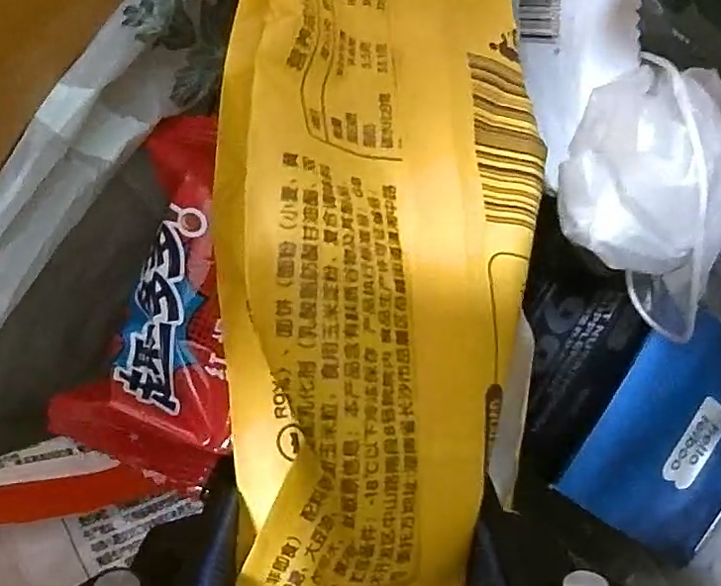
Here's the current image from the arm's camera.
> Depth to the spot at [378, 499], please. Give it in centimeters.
Roughly 8.8 cm.
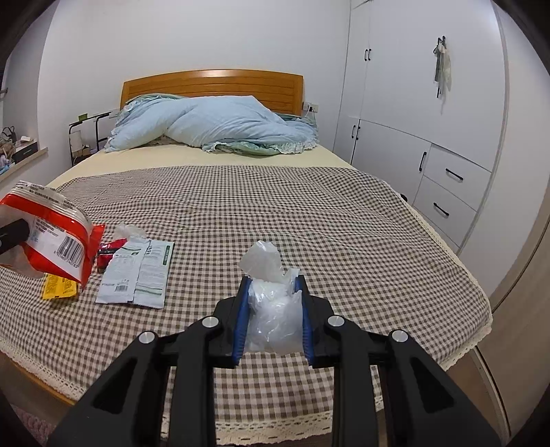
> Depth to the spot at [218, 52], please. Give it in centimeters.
Roughly 140.0 cm.
